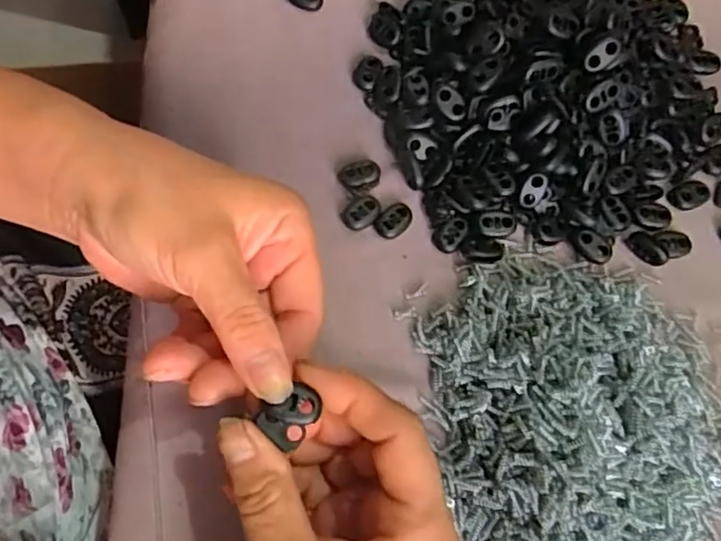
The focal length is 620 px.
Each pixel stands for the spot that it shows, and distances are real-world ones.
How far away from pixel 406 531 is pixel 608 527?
10.8 cm

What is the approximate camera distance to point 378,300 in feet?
1.039

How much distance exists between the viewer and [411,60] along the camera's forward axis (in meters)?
0.348

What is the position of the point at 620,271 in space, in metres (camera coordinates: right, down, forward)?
(0.136, 0.001, 0.336)

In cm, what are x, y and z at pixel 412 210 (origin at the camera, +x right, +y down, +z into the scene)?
(2.7, -3.2, 33.1)

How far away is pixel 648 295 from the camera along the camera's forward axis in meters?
0.332

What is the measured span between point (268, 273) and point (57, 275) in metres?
0.207

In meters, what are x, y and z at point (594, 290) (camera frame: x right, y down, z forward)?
(0.116, 0.010, 0.319)

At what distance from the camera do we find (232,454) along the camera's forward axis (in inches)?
8.30

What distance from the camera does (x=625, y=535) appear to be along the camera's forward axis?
266 millimetres

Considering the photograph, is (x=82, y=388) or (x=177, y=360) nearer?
(x=177, y=360)

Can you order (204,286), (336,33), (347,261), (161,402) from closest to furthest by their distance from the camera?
(204,286) < (161,402) < (347,261) < (336,33)

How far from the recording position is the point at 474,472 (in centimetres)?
28.5

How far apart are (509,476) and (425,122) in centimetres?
18.2

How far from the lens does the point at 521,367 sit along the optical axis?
288 mm

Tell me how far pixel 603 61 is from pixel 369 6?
13.6cm

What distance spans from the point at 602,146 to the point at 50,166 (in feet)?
0.890

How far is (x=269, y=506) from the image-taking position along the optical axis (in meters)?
0.203

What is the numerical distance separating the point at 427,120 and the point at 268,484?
0.211 meters

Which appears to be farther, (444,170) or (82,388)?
(82,388)

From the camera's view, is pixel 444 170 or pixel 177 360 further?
pixel 444 170

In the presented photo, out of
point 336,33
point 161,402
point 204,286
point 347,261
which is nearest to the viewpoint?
point 204,286

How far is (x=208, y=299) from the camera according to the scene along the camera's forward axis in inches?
8.37
